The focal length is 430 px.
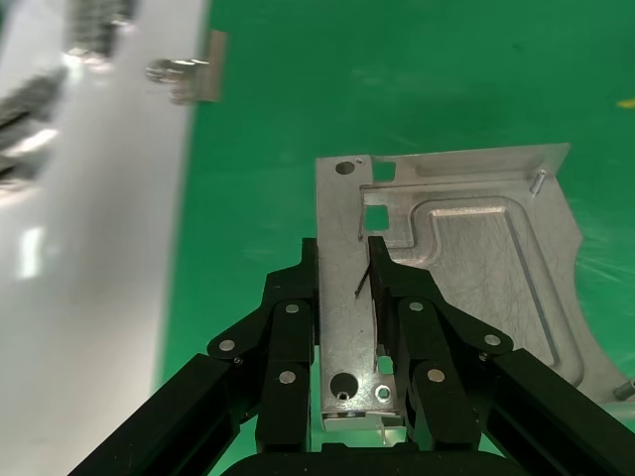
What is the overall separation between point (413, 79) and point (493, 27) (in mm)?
64

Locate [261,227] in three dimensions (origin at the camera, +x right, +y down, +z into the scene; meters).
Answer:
(-0.037, -0.007, 0.285)

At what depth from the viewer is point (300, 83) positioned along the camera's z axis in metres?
0.319

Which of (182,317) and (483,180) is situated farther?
(182,317)

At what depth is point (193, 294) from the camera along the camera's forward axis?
11.04 inches

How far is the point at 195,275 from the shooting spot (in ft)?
0.930

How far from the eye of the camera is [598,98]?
25.4 cm

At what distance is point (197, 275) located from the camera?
28.4cm

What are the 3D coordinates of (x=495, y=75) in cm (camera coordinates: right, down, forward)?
(11.4, -10.4, 27.9)

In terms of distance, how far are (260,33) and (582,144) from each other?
0.806ft

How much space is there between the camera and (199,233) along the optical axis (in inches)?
11.60

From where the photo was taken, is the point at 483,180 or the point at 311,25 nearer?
the point at 483,180

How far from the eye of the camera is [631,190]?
9.17 inches

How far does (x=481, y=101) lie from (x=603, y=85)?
0.224 ft

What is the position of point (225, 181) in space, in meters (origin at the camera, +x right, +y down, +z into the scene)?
(-0.065, -0.039, 0.305)

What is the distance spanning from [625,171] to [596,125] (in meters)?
0.032

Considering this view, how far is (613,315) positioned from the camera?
216mm

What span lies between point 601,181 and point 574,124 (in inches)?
1.54

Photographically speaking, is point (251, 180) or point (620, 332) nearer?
point (620, 332)

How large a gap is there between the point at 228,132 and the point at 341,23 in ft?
0.385

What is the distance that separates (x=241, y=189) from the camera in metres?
0.300
